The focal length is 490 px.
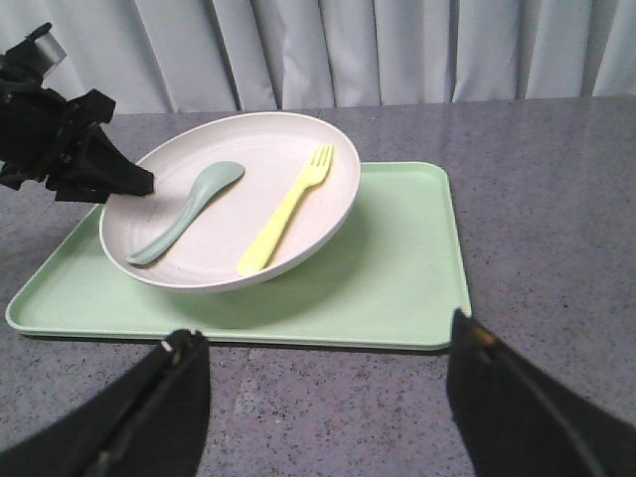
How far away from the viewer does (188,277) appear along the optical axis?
406 millimetres

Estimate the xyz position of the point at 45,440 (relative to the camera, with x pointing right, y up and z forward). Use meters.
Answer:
(-0.039, -0.031, 0.071)

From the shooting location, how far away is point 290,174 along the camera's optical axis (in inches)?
18.36

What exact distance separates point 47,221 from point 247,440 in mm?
377

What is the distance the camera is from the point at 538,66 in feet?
2.20

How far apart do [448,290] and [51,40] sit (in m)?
0.37

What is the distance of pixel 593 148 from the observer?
22.52 inches

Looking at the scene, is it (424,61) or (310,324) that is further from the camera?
(424,61)

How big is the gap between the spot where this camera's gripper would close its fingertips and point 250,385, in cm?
24.4

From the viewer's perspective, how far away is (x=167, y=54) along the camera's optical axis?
0.72m

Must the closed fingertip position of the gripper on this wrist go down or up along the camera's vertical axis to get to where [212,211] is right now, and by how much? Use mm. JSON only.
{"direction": "up", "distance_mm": 47}

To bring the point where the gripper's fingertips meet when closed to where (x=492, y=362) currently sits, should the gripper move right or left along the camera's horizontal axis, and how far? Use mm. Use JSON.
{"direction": "right", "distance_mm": 30}

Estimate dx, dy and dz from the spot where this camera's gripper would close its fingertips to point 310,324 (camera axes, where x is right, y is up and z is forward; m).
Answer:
(-0.006, -0.044, 0.262)

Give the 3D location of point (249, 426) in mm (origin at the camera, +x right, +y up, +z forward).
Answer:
(-42, -129, 317)

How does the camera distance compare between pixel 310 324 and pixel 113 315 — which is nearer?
pixel 310 324

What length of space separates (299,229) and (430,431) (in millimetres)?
189

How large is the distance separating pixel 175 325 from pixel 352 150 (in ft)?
0.68

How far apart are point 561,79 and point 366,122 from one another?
274 mm

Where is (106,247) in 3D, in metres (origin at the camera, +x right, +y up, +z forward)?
(-0.164, -0.016, 0.388)

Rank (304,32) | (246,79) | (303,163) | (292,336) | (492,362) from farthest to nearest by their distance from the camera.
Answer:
(246,79) > (304,32) > (303,163) > (292,336) > (492,362)

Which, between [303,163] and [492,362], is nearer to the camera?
[492,362]

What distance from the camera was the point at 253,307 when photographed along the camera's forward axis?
1.306 feet

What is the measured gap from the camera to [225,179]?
0.48 meters

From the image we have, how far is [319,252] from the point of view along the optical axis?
0.45 meters

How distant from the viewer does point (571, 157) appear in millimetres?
559

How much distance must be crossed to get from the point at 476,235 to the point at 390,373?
18.1cm

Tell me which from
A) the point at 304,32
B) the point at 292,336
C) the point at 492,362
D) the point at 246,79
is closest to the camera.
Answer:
the point at 492,362
